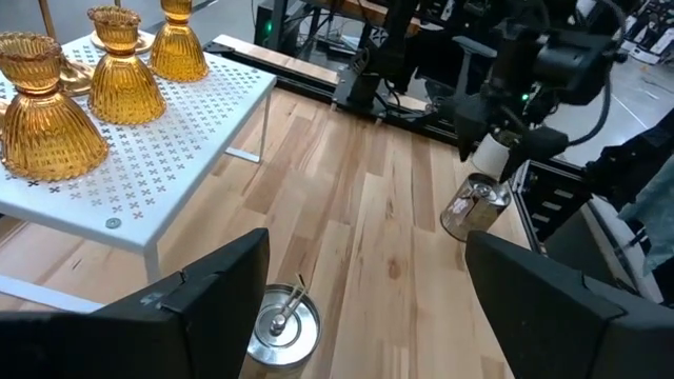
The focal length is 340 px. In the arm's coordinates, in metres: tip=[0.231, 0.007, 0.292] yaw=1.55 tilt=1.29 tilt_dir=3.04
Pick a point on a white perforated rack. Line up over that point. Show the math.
White perforated rack: at (116, 206)
Spot straight below the gripper: below the image
Error right in the image ≈ -0.152 m
Error up in the image ≈ 0.124 m
Image right, in the arm's axes = (cos(yaw), sin(yaw)) = (cos(1.55), sin(1.55)) = (0.021, 1.000)
Image up, in the arm's axes = (-sin(yaw), cos(yaw)) = (-1.000, 0.021)
Move = error right * image right + error up * image up = -0.152 * (0.021, 1.000) + 0.124 * (-1.000, 0.021) = (-0.127, -0.149) m
Target = tip + move = (0.231, 0.007) + (-0.127, -0.149) = (0.104, -0.142) m
Distance to move = sqrt((-0.127)^2 + (-0.149)^2) = 0.196 m
Already lined up (within 0.02 m)? 0.196 >= 0.02, so no
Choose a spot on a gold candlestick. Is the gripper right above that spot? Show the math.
Gold candlestick: at (76, 75)
Spot straight below the gripper: below the image
Error right in the image ≈ -0.257 m
Error up in the image ≈ 0.264 m
Image right, in the arm's axes = (cos(yaw), sin(yaw)) = (cos(1.55), sin(1.55)) = (0.021, 1.000)
Image up, in the arm's axes = (-sin(yaw), cos(yaw)) = (-1.000, 0.021)
Move = error right * image right + error up * image up = -0.257 * (0.021, 1.000) + 0.264 * (-1.000, 0.021) = (-0.269, -0.251) m
Target = tip + move = (0.231, 0.007) + (-0.269, -0.251) = (-0.038, -0.244) m
Distance to move = sqrt((-0.269)^2 + (-0.251)^2) = 0.368 m
Lined up (within 0.02 m)? 0.368 >= 0.02, so no
